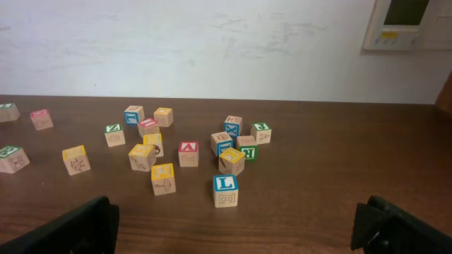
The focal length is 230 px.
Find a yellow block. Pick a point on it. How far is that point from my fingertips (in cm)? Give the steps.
Where the fingertips would meet: at (223, 210), depth ≈ 9.5 cm
Yellow block: at (162, 171), depth ≈ 32.2 cm
Ahead = object depth - fingertip depth = 32.2 - 9.5 = 22.7 cm
Right of the fingertips ≈ -8.6 cm
Down from the fingertips ≈ 2.9 cm
Straight-line distance = √(ahead² + right² + down²) = √(22.7² + (-8.6)² + 2.9²) = 24.4 cm
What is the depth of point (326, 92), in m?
0.62
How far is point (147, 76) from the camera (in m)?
0.61
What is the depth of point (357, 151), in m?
0.43
